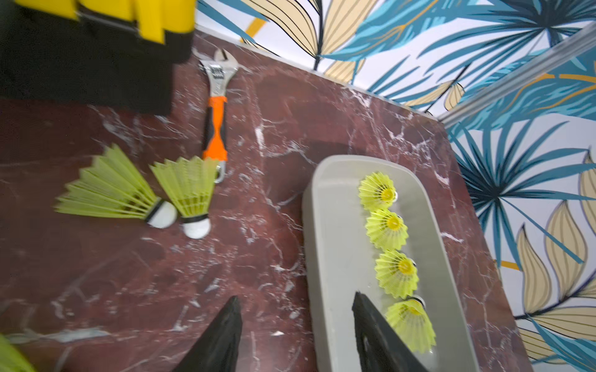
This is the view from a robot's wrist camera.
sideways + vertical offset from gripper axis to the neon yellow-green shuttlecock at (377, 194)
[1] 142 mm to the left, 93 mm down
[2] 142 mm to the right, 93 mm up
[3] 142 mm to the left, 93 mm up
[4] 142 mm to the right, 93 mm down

4

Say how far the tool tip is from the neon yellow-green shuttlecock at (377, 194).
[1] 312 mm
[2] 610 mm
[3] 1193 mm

1

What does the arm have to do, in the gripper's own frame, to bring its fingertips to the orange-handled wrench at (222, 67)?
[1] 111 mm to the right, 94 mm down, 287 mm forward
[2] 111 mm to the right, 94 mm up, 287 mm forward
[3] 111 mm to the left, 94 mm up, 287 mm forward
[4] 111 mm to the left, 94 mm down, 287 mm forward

3

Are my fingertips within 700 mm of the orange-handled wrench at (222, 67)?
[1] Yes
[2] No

1

